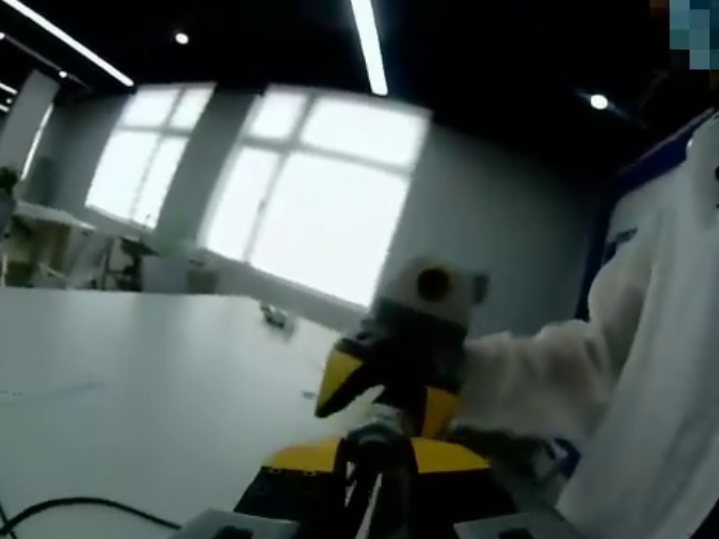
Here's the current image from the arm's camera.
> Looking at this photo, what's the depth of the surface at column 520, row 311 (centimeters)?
Roughly 221 centimeters from the viewpoint.
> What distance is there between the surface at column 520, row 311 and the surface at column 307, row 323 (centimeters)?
About 154 centimeters apart.
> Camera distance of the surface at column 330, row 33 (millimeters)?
2140 millimeters or so.
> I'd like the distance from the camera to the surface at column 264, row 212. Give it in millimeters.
Depth: 2658 millimeters.
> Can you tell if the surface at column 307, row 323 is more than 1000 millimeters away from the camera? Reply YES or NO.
YES
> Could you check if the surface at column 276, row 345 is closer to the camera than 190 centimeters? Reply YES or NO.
YES
